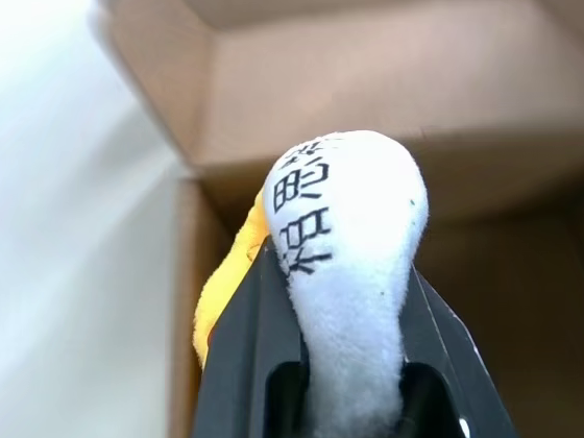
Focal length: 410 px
What's the z-distance of the spot at pixel (323, 323) from the camera (millimetres)?
61 mm, roughly.
which is nearer, the spot at pixel (280, 292) or the spot at pixel (200, 305)
The spot at pixel (280, 292) is closer.
Give me the direct distance from the spot at pixel (317, 185) to the spot at pixel (367, 162). I need it in millimetres.
Somewhere around 10 mm.
Quick one: depth of the spot at pixel (367, 162) (millimetres)?
Roughly 73 mm.
distance camera the spot at pixel (400, 292)
I need it in millimetres.
That's 64 mm.
Does the spot at pixel (426, 306) lie beyond 38 mm of the camera?
yes
What's the spatial distance between the spot at pixel (323, 323) and the spot at pixel (400, 292) (millimetres)?
Around 13 mm.
